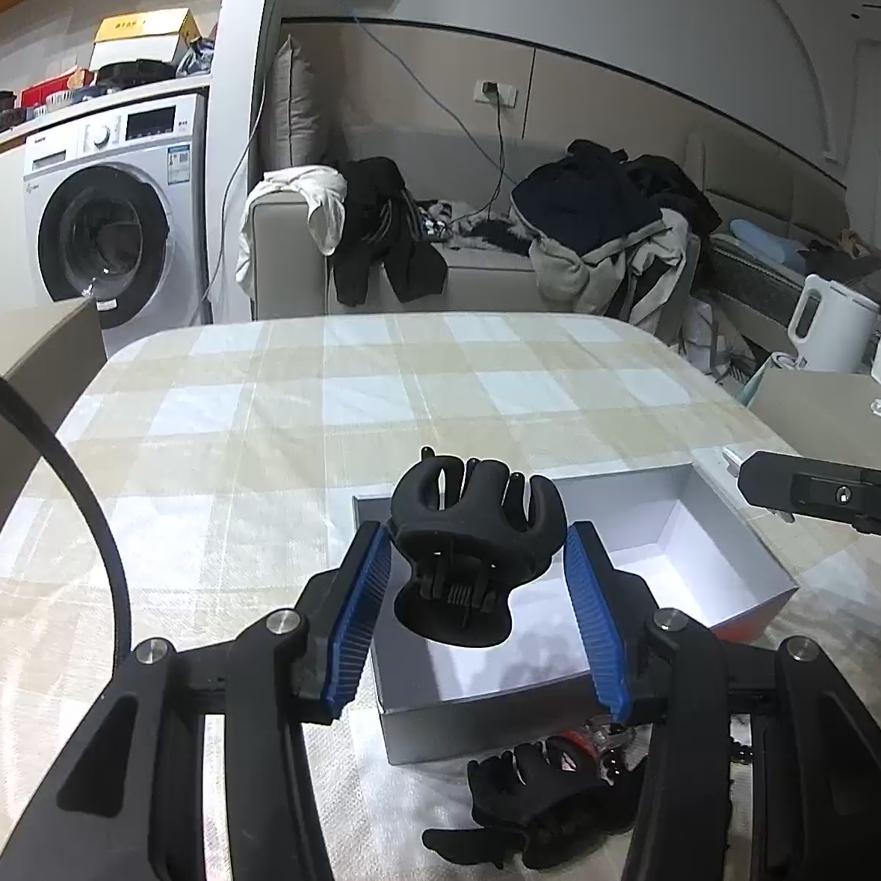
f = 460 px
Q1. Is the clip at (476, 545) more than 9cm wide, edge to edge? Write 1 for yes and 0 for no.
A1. 0

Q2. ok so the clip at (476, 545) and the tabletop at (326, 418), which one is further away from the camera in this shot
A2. the tabletop

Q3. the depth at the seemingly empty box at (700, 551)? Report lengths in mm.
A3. around 228mm

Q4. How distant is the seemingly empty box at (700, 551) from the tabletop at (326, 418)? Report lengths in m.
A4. around 0.281m

